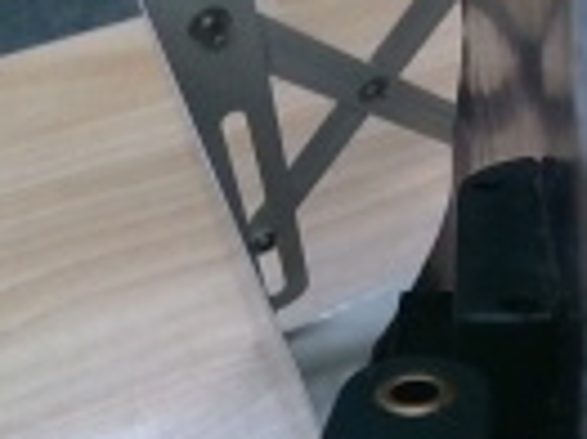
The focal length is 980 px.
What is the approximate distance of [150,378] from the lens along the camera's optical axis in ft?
1.113

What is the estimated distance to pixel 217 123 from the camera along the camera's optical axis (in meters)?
0.238

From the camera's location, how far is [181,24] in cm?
21.3

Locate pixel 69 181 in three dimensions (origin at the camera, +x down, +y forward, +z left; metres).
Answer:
(-0.015, 0.385, 0.081)

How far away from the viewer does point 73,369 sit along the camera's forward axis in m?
0.344

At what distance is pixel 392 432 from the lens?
0.235ft

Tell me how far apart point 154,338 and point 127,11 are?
102.7 cm

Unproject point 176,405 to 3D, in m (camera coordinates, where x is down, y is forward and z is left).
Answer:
(0.061, 0.333, 0.036)

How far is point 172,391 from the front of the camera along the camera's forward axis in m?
0.336

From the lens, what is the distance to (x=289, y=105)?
38.1cm

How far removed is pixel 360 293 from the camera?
1.129 feet

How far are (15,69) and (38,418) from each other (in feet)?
0.498

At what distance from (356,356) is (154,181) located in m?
0.107

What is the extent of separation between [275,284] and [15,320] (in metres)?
0.094

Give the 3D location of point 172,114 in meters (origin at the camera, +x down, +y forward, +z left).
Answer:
(-0.042, 0.396, 0.045)

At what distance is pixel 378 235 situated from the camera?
0.356 metres
